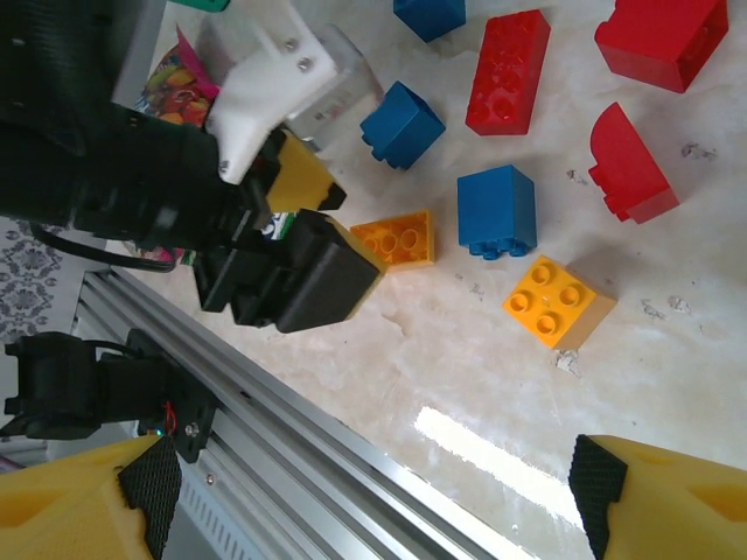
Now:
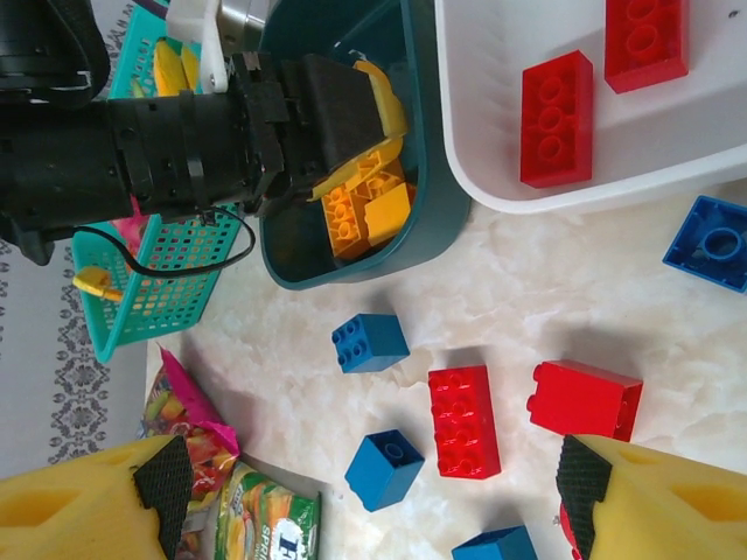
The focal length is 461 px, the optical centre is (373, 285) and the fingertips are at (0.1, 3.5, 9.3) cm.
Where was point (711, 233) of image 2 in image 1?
out of view
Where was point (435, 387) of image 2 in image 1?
[492, 29]
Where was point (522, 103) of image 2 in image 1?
out of view
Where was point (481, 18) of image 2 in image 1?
out of view
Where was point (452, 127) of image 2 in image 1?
out of view
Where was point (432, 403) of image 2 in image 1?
[483, 46]
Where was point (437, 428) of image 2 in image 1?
[478, 71]
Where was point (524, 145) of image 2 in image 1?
out of view
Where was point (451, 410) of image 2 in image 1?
[501, 50]
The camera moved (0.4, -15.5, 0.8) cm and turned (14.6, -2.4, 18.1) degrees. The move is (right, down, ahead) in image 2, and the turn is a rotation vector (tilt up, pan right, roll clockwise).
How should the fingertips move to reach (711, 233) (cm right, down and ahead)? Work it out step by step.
In image 1: out of view, so can't triangulate
Depth by eye ≈ 18.9 cm
Right of the camera ≈ 14.1 cm
Down from the camera ≈ -2.1 cm
From the fingertips = (right, down, depth) − fingertips = (14.1, -2.1, 18.9) − (0.1, 3.5, 9.3) = (14.0, -5.6, 9.6) cm
Between the fingers? no
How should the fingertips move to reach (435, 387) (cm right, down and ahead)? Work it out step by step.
In image 1: (492, 29)
Lens distortion: small
Without the rotation = (492, 29) rotated by (-14.6, 2.4, -18.1) degrees = (439, 140)
Disparity in y = 140 − 387 = -247 px
Pixels from centre = 140 − 285 = -145 px
Depth = (focal length × move down − pixels from centre × move ahead) ÷ disparity = (461 × (-15.5) − (-145) × 0.8) ÷ (-247) = (-7145.5 − (-116)) ÷ (-247) = -7029.5 ÷ (-247) = 28.5 cm
Right of the camera = (x − centre x) × depth ÷ focal length = (435 − 373) × 28.5 ÷ 461 = 3.8 cm
Down from the camera = (y − centre y) × depth ÷ focal length = (387 − 285) × 28.5 ÷ 461 = 6.3 cm
From the fingertips = (right, down, depth) − fingertips = (3.8, 6.3, 28.5) − (0.1, 3.5, 9.3) = (3.7, 2.8, 19.2) cm
Between the fingers? no
